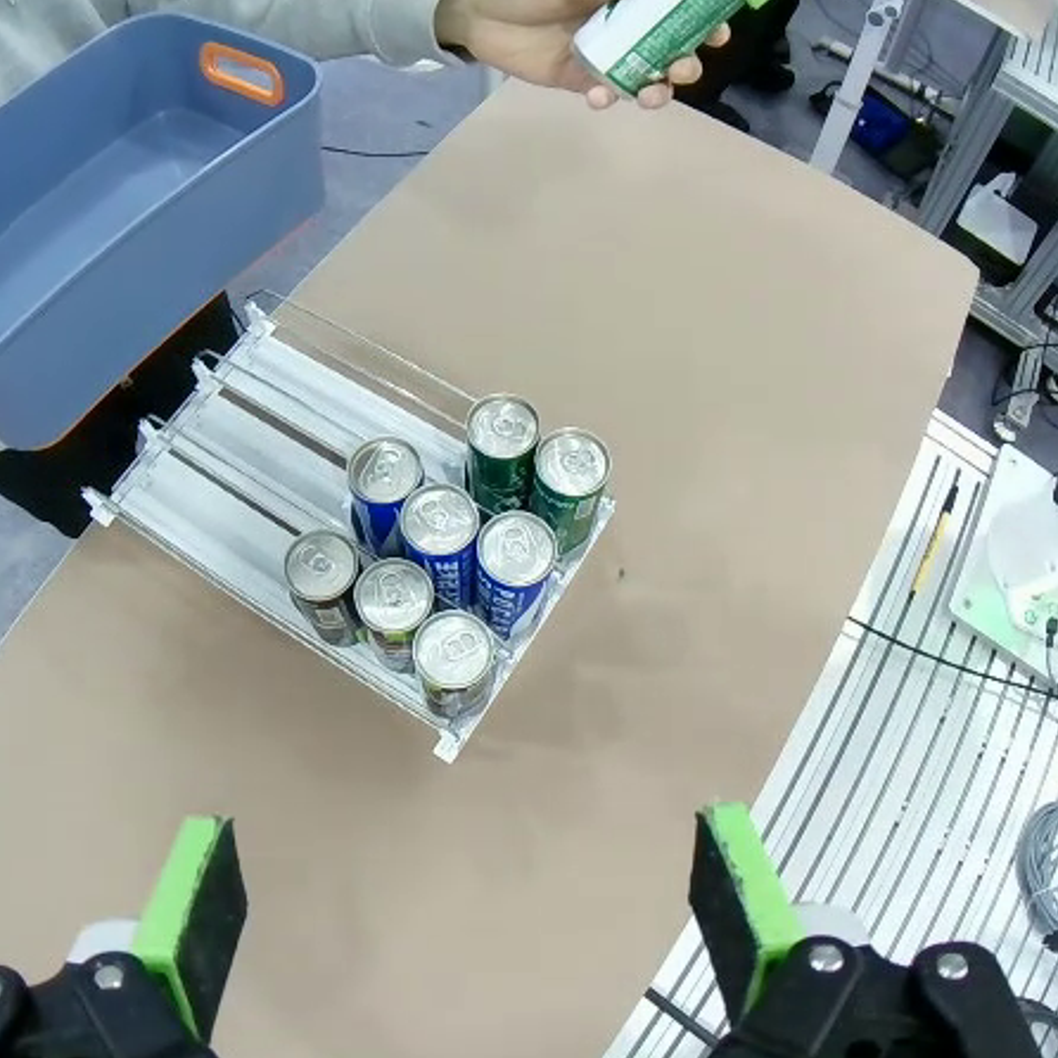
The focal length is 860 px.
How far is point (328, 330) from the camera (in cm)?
77.2
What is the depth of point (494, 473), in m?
0.59
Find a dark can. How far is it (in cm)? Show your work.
Location: (394, 591)
Opposite edges: (358, 602), (421, 622)
Size in pixels = √((421 − 358)² + (622 − 602)²) = 66 px
Real size ≈ 4.3 cm
Distance = focal length × real size ÷ size in pixels = 860 × 4.3 ÷ 66 = 56.0 cm
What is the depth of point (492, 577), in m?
0.54
